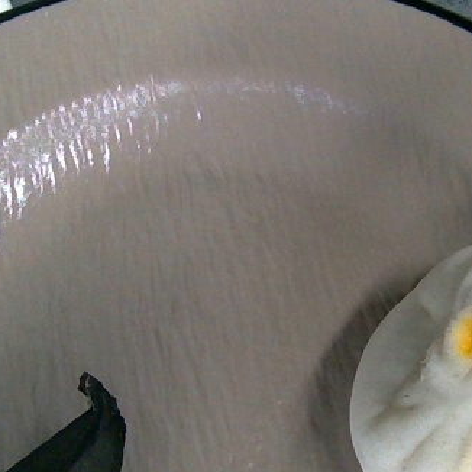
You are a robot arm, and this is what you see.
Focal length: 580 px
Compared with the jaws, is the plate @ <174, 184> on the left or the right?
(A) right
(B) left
(B)
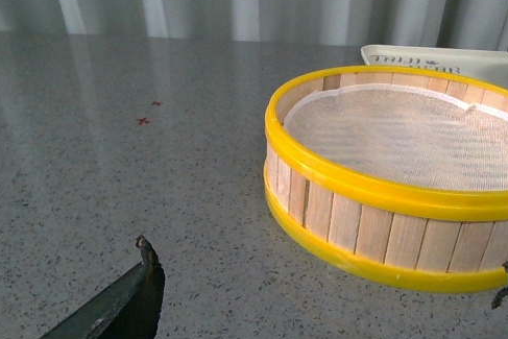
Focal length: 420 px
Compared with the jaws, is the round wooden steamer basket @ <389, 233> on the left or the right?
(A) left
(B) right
(B)
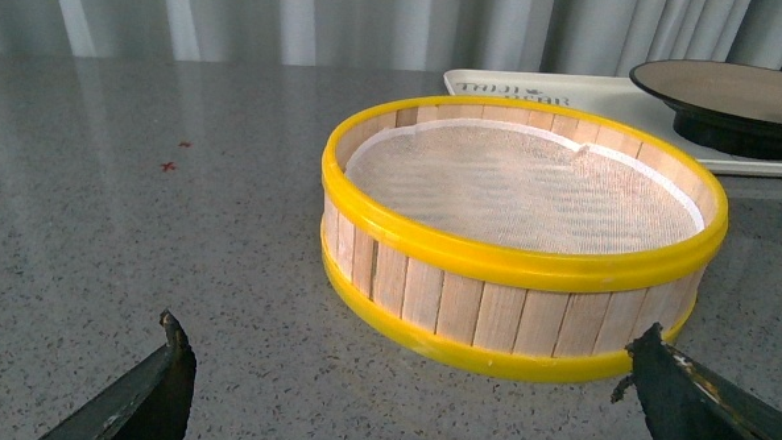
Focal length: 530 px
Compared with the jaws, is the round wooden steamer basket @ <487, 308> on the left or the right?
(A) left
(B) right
(B)
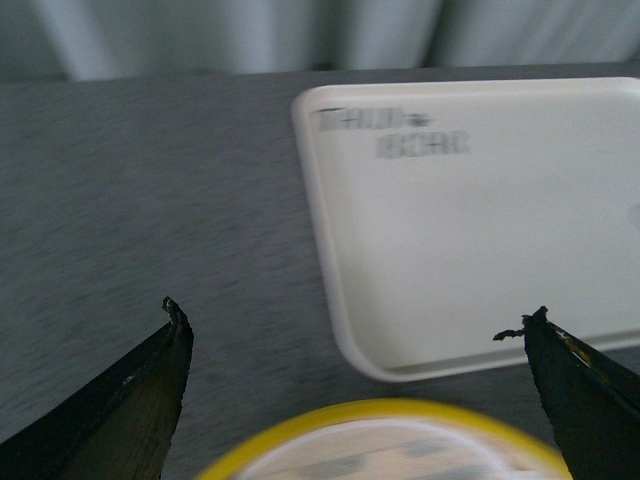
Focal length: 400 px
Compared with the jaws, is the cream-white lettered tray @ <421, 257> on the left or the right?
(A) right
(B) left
(A)
